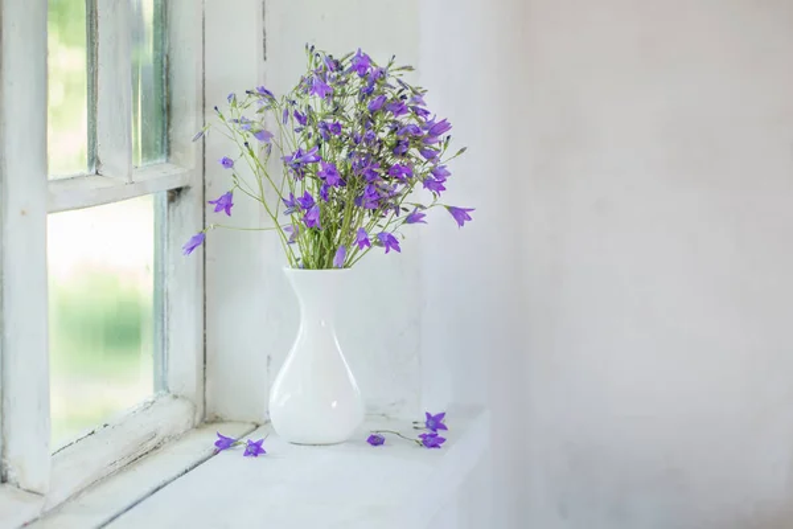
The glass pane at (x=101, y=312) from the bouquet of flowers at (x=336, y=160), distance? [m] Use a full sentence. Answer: The distance of the glass pane at (x=101, y=312) from the bouquet of flowers at (x=336, y=160) is about 0.26 m.
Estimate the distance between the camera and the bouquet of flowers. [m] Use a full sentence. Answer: The camera sees the bouquet of flowers at a depth of 1.38 m.
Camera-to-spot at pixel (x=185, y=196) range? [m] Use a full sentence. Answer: Judging by eye, the spot at pixel (x=185, y=196) is 1.47 m from the camera.
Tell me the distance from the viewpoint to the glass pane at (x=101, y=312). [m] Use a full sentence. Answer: The camera is separated from the glass pane at (x=101, y=312) by 1.34 m.
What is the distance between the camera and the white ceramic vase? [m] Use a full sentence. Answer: Measured from the camera, the white ceramic vase is 1.37 m away.
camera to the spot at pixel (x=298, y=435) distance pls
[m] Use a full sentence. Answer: Judging by eye, the spot at pixel (x=298, y=435) is 1.40 m from the camera.
